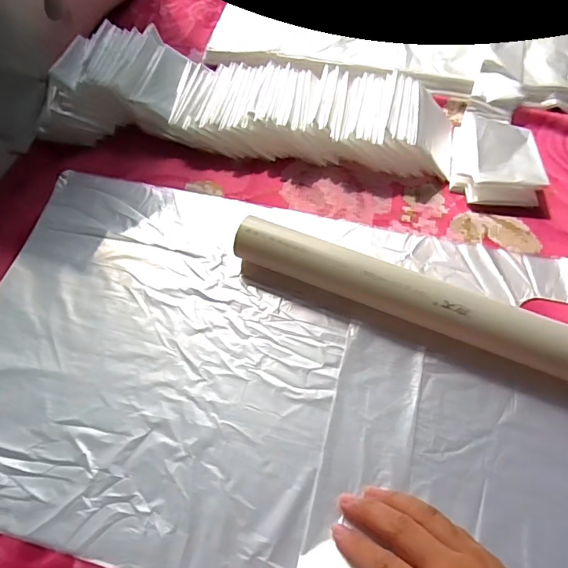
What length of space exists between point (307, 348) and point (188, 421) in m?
0.108

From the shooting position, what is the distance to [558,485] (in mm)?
302

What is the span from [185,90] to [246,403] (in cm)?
32.7

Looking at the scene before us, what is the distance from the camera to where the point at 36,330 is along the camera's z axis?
377 mm

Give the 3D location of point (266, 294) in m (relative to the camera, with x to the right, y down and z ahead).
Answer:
(-0.016, 0.009, 0.388)

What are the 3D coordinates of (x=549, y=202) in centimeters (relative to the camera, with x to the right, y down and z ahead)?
(25.3, -7.8, 42.1)

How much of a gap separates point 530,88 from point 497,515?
1.381ft

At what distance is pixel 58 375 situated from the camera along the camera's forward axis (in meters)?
0.360

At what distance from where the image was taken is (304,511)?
0.994ft

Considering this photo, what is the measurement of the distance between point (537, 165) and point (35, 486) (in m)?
0.495

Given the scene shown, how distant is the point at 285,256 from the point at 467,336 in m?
0.154

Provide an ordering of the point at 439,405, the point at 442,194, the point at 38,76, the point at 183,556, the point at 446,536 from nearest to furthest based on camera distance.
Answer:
the point at 446,536, the point at 183,556, the point at 439,405, the point at 442,194, the point at 38,76

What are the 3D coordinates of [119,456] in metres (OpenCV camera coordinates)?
(-0.121, 0.127, 0.326)

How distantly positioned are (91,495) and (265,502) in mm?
124

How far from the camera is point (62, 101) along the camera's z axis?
45.0cm

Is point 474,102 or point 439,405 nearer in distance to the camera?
point 439,405

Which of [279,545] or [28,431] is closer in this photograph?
[279,545]

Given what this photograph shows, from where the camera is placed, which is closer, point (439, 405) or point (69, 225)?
point (439, 405)

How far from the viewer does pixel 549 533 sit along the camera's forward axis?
0.956 ft

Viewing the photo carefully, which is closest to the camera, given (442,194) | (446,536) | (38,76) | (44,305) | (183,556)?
(446,536)

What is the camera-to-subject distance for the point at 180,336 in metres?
0.368

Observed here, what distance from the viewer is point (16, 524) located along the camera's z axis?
1.008ft

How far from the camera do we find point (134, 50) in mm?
457
